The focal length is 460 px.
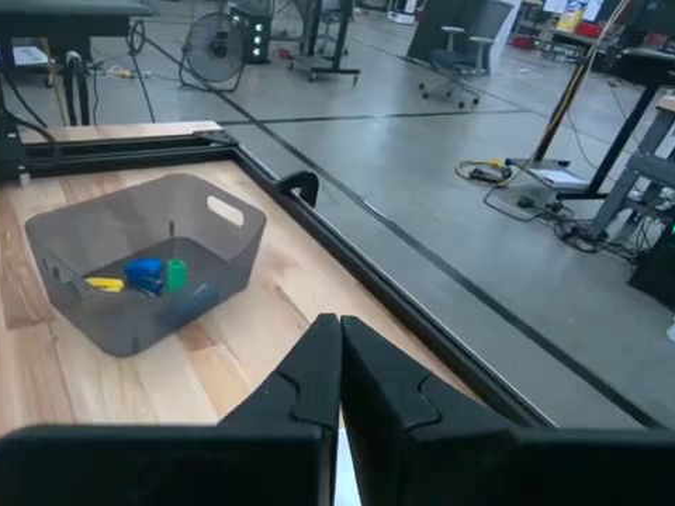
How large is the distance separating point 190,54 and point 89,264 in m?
3.943

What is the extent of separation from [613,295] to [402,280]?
1166 mm

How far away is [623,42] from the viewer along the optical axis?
2.837 meters

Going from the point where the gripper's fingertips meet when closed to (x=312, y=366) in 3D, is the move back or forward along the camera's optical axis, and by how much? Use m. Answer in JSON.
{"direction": "back", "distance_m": 0.033}

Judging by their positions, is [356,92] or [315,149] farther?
[356,92]

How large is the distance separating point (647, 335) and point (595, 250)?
77.6cm

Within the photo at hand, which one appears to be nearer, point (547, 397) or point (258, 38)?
point (547, 397)

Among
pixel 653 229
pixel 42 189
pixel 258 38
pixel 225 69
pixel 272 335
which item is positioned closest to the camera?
pixel 272 335

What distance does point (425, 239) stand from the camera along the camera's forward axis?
101.00 inches

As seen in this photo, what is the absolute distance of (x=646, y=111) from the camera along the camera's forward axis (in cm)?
318.2

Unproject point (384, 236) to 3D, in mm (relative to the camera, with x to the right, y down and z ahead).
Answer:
(247, -87, 2507)

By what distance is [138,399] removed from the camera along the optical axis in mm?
352

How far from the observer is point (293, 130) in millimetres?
3588

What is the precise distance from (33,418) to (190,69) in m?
4.122

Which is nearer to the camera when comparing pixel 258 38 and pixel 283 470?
pixel 283 470

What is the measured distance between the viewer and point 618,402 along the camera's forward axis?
5.964ft

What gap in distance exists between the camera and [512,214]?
3.082m

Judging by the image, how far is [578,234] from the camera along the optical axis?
298.6 cm

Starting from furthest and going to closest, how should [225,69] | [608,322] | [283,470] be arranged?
1. [225,69]
2. [608,322]
3. [283,470]

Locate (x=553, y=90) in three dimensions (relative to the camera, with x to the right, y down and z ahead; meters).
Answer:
(2.420, -1.835, 5.398)

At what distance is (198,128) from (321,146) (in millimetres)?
2606

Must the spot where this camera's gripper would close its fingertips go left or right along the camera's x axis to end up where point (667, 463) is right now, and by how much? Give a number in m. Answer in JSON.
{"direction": "right", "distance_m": 0.025}

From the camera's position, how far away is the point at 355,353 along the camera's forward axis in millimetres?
83

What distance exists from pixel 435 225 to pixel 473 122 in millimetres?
2283

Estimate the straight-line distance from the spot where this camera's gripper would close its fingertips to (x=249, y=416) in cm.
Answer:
5.2

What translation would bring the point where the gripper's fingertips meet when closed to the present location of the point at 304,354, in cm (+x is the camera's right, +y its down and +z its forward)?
(-0.6, -0.1, -2.8)

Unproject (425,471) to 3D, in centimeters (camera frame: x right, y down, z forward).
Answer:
(1.0, 2.5, 5.4)
